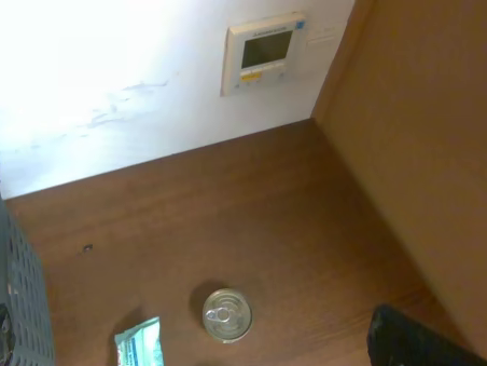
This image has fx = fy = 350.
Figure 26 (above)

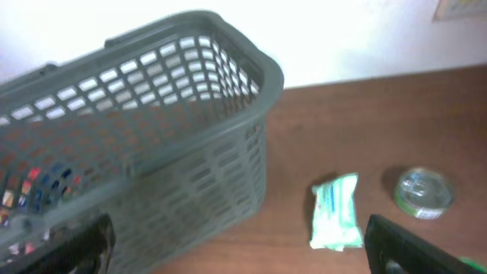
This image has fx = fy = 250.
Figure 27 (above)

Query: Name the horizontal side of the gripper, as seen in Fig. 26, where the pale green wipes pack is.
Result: Left.
